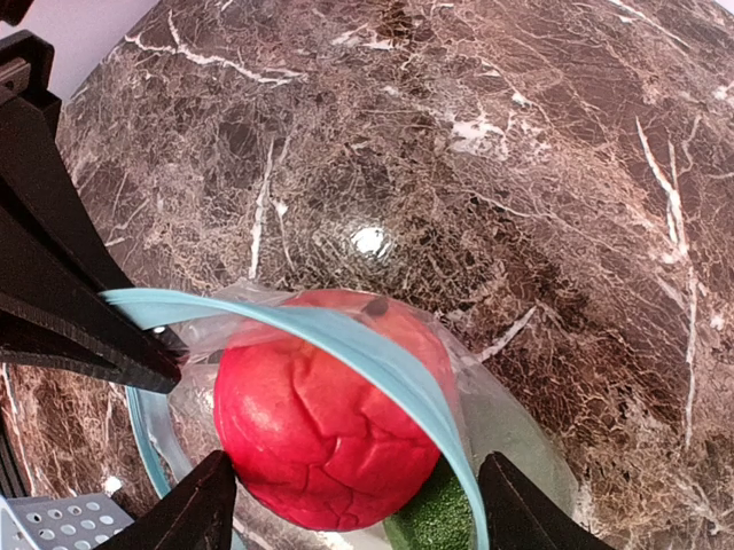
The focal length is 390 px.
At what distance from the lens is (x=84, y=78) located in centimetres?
34.4

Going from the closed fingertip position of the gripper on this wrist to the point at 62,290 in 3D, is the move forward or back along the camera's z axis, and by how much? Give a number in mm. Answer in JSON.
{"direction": "back", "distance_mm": 27}

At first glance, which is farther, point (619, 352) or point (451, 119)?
point (451, 119)

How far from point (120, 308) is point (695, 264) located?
22.8 centimetres

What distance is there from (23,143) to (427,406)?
0.107m

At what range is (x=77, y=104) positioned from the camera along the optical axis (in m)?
0.332

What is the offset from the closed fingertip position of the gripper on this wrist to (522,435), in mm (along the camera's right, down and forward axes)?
(73, 18, 59)

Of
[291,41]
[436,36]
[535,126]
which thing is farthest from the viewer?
[291,41]

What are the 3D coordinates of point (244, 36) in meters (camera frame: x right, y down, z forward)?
(-0.088, -0.189, 0.263)

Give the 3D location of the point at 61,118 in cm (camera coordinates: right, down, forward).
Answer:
(-33.9, -18.1, 33.9)

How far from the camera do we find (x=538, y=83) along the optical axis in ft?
0.608

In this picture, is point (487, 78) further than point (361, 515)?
Yes

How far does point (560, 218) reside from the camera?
16.9 centimetres

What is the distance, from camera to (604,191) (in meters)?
0.164

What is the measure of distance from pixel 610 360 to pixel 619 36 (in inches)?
7.72

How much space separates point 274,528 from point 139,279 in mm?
177

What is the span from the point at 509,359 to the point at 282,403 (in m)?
0.118

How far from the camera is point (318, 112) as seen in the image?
8.73 inches

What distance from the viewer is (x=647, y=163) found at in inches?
6.26

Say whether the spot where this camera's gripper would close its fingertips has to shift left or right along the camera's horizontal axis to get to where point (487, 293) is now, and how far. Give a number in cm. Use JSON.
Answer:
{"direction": "right", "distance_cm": 5.9}

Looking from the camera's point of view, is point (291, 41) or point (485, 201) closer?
point (485, 201)

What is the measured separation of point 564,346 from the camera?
15.6 centimetres

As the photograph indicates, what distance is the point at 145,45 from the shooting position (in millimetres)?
312

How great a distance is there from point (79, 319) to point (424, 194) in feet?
0.528

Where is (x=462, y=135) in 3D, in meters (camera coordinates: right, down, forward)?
(0.056, -0.073, 0.192)

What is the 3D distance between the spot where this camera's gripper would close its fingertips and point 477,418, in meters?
0.085

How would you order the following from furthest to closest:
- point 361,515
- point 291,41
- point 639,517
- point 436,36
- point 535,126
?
point 291,41
point 436,36
point 535,126
point 639,517
point 361,515
